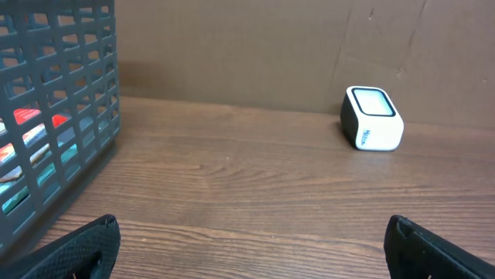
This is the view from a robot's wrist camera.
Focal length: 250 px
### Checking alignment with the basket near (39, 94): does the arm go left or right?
left

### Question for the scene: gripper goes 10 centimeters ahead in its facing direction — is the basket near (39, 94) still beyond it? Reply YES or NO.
YES

